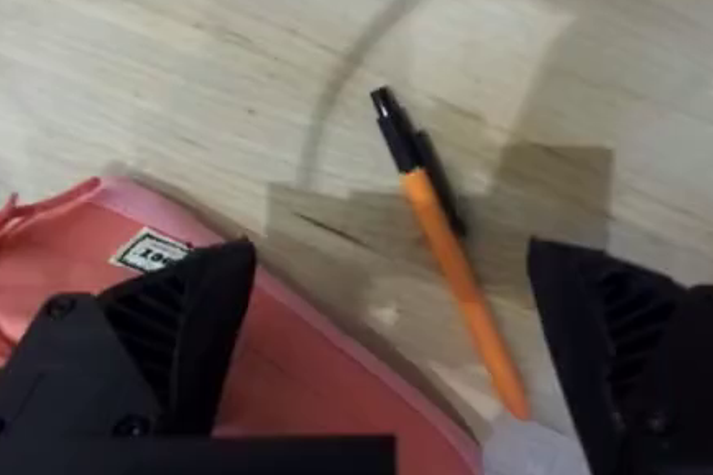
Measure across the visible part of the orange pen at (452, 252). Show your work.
Physical size ≈ 14.6 cm
Edge pixels: (382, 87), (524, 419)
Size in pixels = √((524 - 382)² + (419 - 87)²) = 361 px
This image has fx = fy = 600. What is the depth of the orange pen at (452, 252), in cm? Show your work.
Depth = focal length × physical size / size in pixels = 600 × 14.6 / 361 = 24.3 cm
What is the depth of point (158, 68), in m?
0.25
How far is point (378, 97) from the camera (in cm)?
22.4
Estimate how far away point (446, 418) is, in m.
0.25
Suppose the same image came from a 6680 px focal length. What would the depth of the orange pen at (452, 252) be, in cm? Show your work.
Depth = focal length × physical size / size in pixels = 6680 × 14.6 / 361 = 270.2 cm
